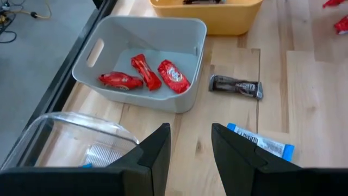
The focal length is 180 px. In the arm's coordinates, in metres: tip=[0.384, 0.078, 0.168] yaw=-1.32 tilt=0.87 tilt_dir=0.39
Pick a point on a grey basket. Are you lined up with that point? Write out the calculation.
Grey basket: pixel (143, 33)
Going straight down, the gripper lands at: (203, 168)
Offset right in the image ≈ -0.091 m
Offset up in the image ≈ 0.234 m
Image right, in the arm's axes = (cos(yaw), sin(yaw)) = (cos(-1.32), sin(-1.32)) = (0.248, -0.969)
Image up, in the arm's axes = (-sin(yaw), cos(yaw)) = (0.969, 0.248)
Move = offset right · image right + offset up · image up = -0.091 · (0.248, -0.969) + 0.234 · (0.969, 0.248) = (0.204, 0.146) m
New position = tip + move = (0.384, 0.078) + (0.204, 0.146) = (0.588, 0.224) m
Distance to move = √(0.204² + 0.146²) = 0.251 m
Lined up (within 0.02 m)? 0.251 ≥ 0.02, so no
